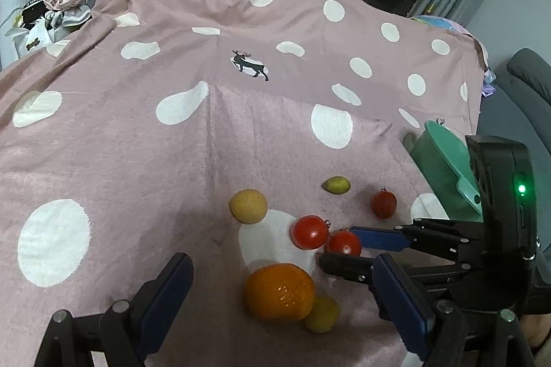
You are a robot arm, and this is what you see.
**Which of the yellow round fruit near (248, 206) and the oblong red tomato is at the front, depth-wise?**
The yellow round fruit.

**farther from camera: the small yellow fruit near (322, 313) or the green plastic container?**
The green plastic container.

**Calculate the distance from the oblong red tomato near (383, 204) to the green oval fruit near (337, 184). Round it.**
6 centimeters.

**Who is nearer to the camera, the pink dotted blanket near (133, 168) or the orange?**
The orange.

